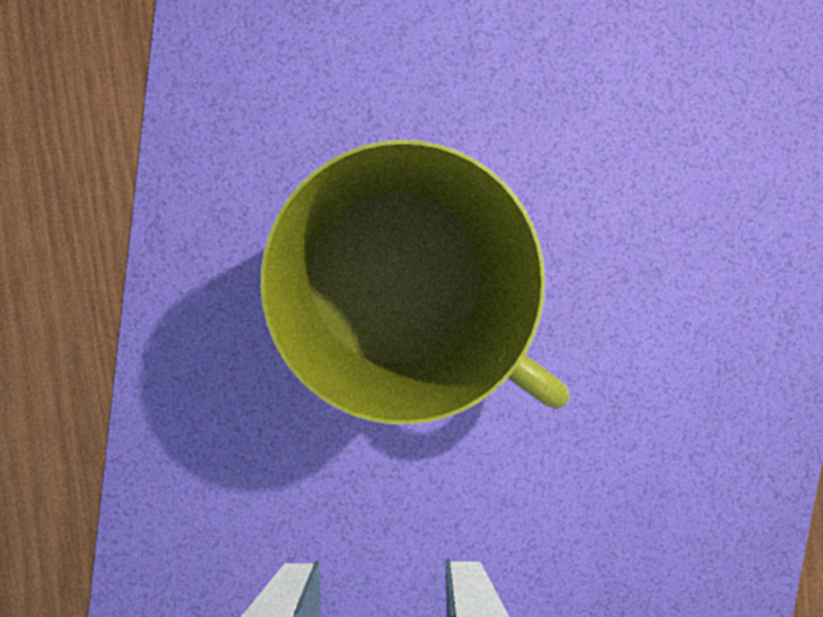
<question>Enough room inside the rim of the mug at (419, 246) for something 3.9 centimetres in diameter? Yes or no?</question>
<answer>yes</answer>
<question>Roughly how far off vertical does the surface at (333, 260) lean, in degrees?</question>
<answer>90 degrees</answer>
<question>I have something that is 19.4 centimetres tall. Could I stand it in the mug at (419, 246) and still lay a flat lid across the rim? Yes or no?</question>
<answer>no</answer>
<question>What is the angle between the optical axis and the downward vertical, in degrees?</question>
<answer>5 degrees</answer>
